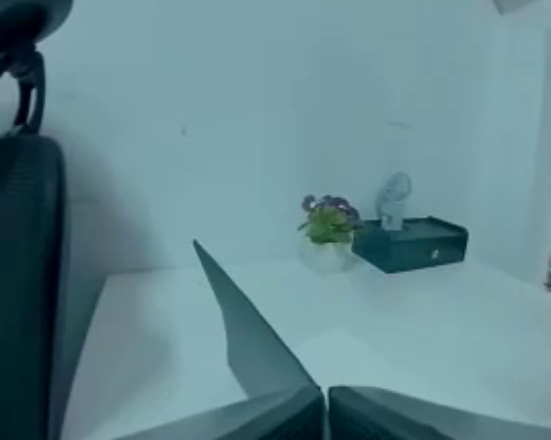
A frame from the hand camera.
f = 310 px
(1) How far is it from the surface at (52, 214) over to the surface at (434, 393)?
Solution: 35.5 centimetres
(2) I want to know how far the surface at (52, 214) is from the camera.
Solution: 16.2 centimetres
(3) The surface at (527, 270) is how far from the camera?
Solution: 72.5 centimetres
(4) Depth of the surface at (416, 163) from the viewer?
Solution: 69.0 centimetres
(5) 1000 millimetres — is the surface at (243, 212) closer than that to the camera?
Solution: yes
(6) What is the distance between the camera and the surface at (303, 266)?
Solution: 59.9 centimetres
